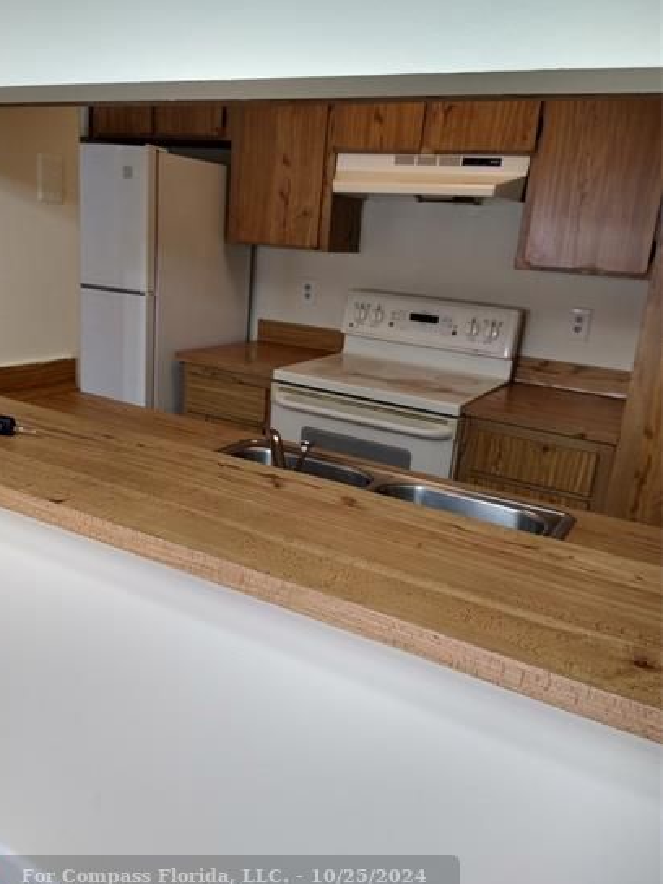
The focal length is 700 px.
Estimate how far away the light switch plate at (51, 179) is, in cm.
186.3
